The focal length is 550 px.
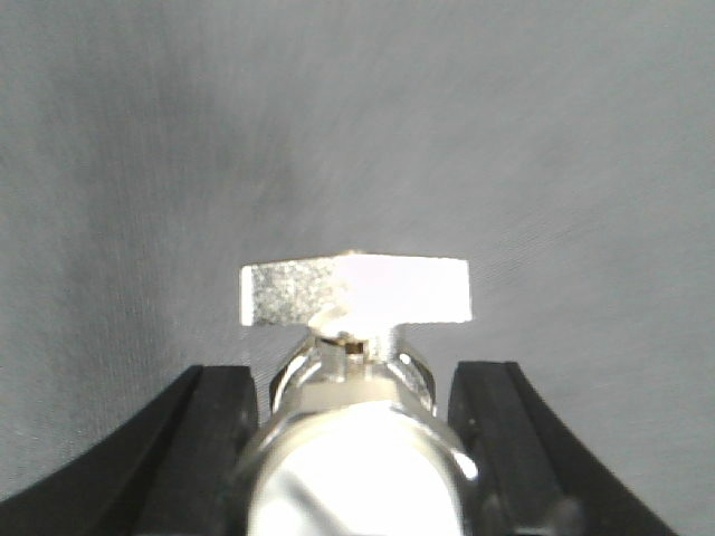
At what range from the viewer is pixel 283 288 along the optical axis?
0.11 meters

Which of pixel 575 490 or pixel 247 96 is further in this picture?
pixel 247 96

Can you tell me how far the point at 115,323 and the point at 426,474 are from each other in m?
0.23

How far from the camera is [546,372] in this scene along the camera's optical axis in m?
0.28

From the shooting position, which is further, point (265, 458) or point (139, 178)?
point (139, 178)

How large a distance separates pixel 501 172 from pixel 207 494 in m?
0.24

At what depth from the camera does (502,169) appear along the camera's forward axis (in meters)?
0.28

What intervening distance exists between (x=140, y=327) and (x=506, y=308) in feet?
0.61

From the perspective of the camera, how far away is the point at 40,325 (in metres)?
0.28

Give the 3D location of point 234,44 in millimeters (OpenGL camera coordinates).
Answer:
(-56, 101, -282)

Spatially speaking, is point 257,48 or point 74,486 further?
point 257,48

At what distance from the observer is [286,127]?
0.928 ft

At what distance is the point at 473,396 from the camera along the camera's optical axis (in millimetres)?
96

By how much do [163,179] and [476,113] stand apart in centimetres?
16.4

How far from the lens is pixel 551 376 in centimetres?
28.5

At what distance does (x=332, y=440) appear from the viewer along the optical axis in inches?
3.30

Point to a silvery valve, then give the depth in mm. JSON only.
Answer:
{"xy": [355, 294], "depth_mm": 102}

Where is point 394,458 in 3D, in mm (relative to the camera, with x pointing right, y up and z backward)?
(8, -33, -85)
